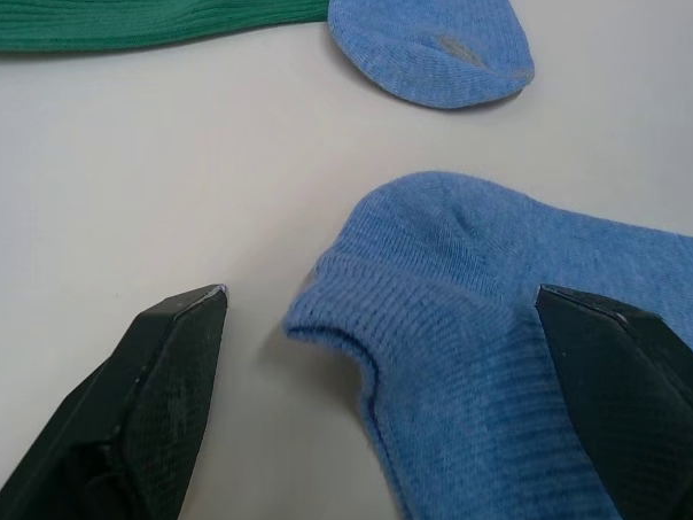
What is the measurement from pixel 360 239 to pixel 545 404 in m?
0.05

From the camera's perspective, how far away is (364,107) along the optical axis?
154 millimetres

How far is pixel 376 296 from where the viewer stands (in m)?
0.09

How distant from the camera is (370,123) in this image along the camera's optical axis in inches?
5.89

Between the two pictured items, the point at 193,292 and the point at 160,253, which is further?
the point at 160,253

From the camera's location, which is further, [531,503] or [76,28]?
[76,28]

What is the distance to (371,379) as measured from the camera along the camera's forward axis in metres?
0.08

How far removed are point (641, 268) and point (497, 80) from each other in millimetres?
82

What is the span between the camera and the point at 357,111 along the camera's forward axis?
15.2 cm

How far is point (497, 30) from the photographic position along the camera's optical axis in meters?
0.19

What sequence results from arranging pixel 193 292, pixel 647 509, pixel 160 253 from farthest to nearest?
pixel 160 253 → pixel 193 292 → pixel 647 509

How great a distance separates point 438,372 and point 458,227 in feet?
0.13

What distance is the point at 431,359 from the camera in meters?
0.09

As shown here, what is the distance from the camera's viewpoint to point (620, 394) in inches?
2.81

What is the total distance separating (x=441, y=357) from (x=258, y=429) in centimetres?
3.9

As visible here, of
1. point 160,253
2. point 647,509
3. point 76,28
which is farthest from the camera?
point 76,28

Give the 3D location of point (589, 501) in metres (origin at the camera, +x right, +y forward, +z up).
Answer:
(0.042, 0.079, -0.042)

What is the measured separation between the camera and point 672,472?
2.44 inches

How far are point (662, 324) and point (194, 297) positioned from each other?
7.9cm

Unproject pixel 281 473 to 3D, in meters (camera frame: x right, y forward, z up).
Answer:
(-0.012, 0.086, -0.040)

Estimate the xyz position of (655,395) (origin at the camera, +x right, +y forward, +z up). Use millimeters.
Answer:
(44, 64, -19)

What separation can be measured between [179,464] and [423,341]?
48mm
